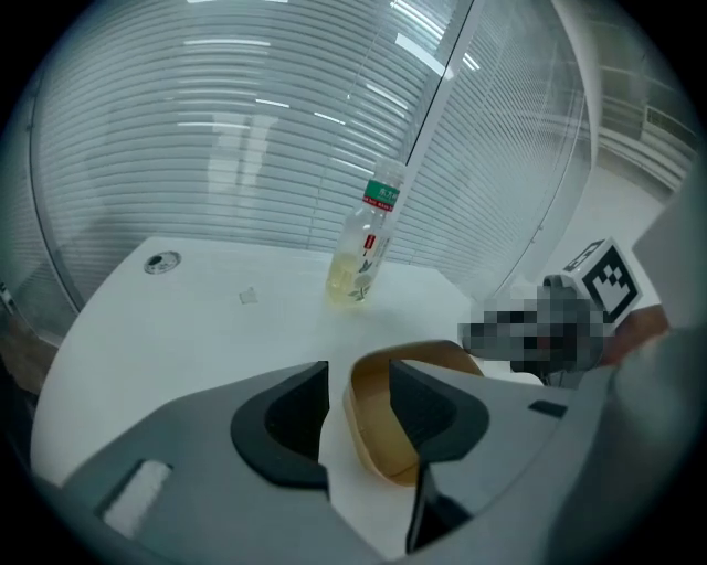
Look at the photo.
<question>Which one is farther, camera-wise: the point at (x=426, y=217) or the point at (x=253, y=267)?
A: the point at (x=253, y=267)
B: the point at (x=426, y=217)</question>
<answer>B</answer>
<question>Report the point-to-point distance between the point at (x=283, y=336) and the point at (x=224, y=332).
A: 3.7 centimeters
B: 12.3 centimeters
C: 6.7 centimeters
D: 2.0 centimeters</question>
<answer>C</answer>
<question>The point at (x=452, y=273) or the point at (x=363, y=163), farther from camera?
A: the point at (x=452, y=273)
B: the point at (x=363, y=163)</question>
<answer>A</answer>
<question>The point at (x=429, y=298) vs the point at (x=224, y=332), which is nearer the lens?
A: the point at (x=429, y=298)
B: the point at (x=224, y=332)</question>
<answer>B</answer>
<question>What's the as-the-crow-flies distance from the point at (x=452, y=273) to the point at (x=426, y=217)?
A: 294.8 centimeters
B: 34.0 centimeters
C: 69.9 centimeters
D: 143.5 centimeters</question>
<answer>B</answer>
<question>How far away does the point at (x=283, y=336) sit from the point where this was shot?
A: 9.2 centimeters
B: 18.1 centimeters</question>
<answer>B</answer>
